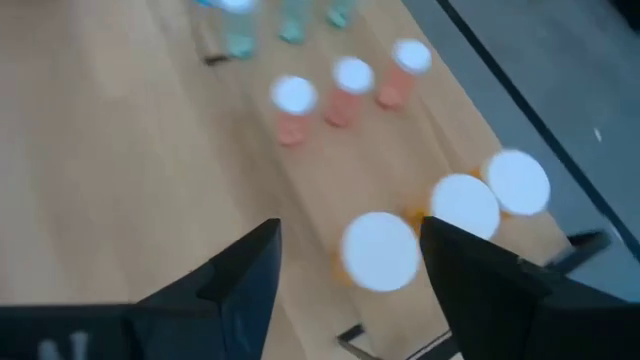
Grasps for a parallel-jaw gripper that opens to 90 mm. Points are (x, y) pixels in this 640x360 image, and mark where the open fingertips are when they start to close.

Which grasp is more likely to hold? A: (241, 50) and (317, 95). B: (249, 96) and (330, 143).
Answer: B

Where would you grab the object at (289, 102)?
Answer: [[259, 111], [322, 121]]

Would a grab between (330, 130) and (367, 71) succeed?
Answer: Yes

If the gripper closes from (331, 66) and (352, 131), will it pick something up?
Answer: Yes

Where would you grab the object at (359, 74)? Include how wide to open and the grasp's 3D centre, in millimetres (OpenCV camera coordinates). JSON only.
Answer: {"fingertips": [[316, 85], [372, 108]], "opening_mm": 48, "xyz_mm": [21, -63, 256]}

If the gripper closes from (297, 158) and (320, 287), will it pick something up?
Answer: No

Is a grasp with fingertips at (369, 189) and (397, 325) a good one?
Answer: Yes

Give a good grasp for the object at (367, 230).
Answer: [[347, 207], [385, 308]]

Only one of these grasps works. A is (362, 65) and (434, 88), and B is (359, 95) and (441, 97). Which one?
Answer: A

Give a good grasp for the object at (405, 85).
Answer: [[374, 63], [424, 93]]

